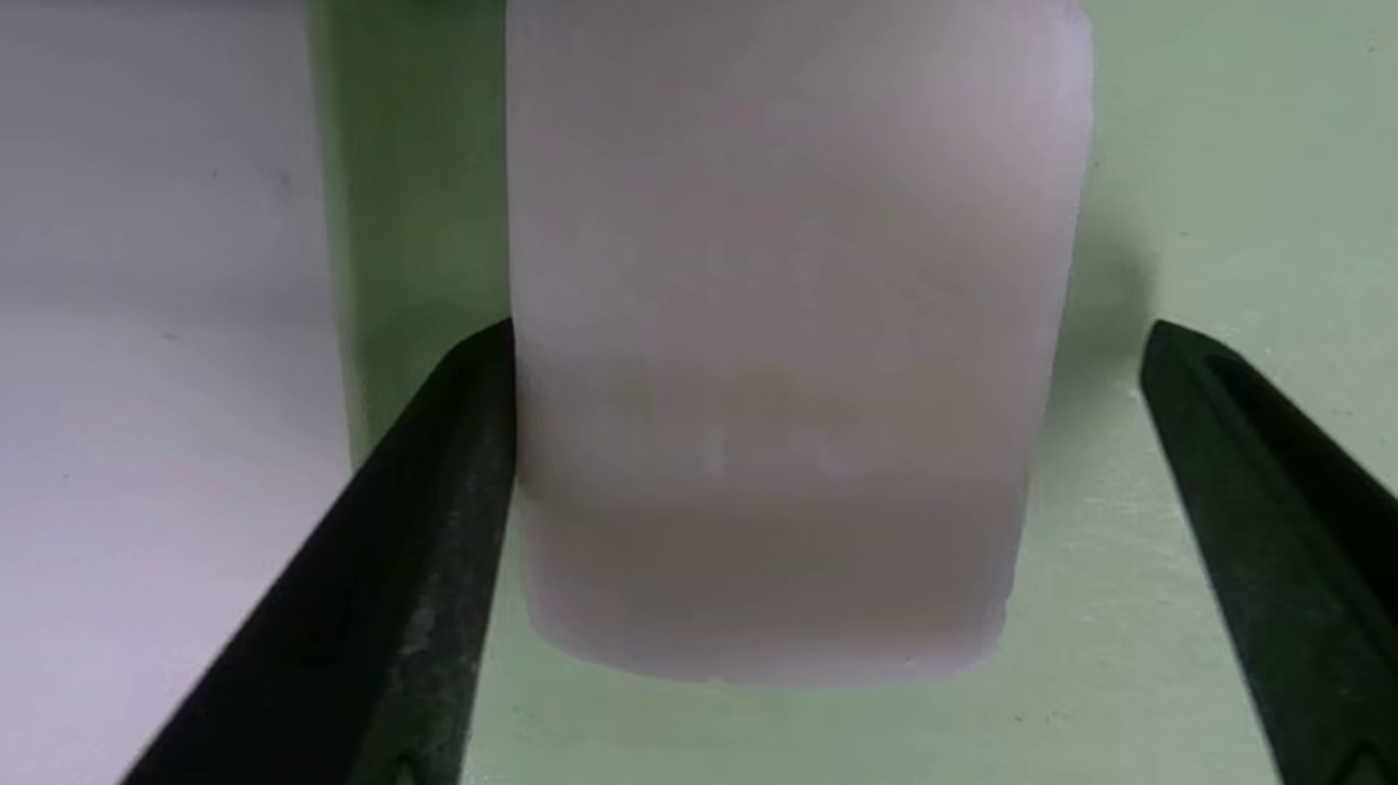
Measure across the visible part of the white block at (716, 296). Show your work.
Real span ~ 5.8 cm
Edges: (513, 292), (1060, 305)
Span in the image = sqrt((1060 - 513)**2 + (305 - 292)**2) = 547 px
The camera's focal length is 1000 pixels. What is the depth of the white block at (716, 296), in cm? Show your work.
Distance from the camera = focal length * real span / span in the image = 1000 * 5.8 / 547 = 10.6 cm
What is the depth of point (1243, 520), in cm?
9.6
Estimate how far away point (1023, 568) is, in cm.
14.6
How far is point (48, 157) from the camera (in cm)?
13.5
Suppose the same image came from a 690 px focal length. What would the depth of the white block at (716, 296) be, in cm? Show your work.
Distance from the camera = focal length * real span / span in the image = 690 * 5.8 / 547 = 7.3 cm
